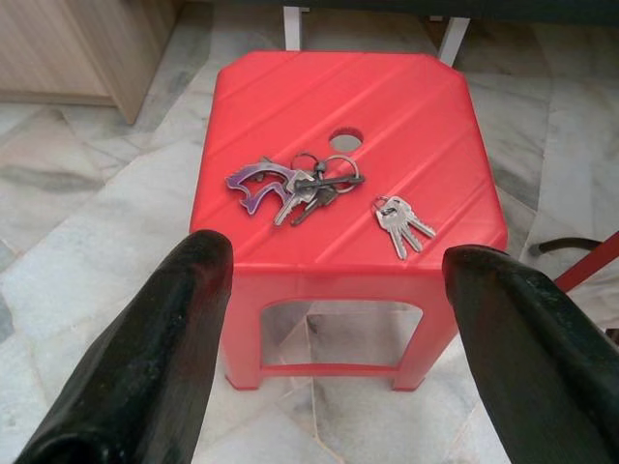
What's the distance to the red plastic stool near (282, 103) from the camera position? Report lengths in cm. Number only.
37.7
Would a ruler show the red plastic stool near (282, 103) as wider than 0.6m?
no
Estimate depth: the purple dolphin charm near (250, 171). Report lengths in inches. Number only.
12.5
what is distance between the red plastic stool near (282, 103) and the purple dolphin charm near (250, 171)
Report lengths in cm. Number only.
9.7
